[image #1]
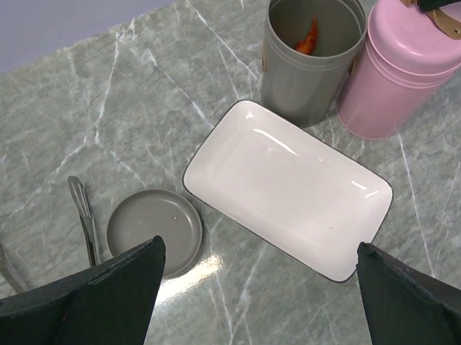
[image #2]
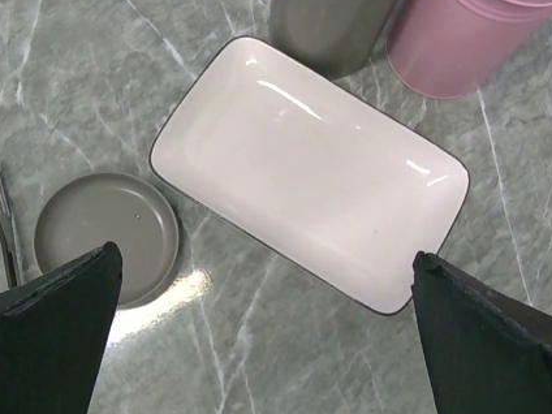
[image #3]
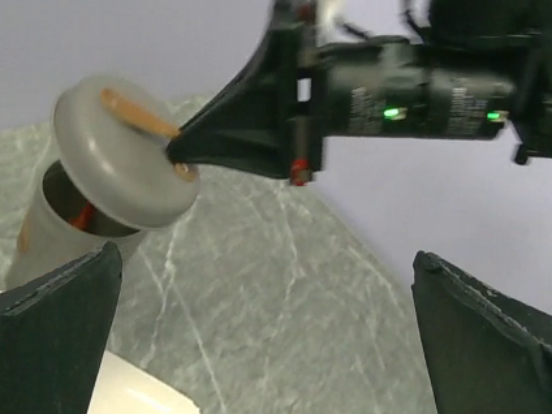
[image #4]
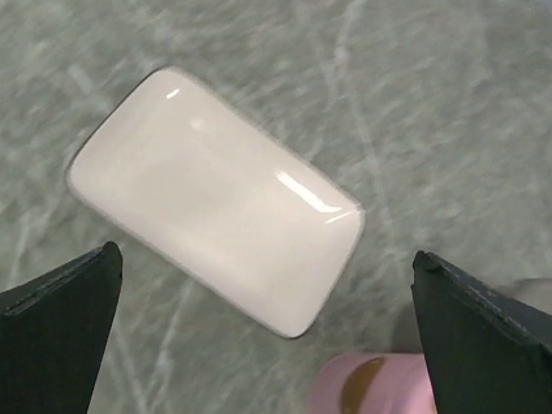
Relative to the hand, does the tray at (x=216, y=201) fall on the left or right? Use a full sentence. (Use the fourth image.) Compared with the jaws, the tray at (x=216, y=201) is off to the left.
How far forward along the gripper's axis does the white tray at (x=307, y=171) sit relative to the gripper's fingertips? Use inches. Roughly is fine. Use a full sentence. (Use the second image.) Projected onto the approach axis, the distance from the fingertips to the white tray at (x=307, y=171) comes to 9 in.
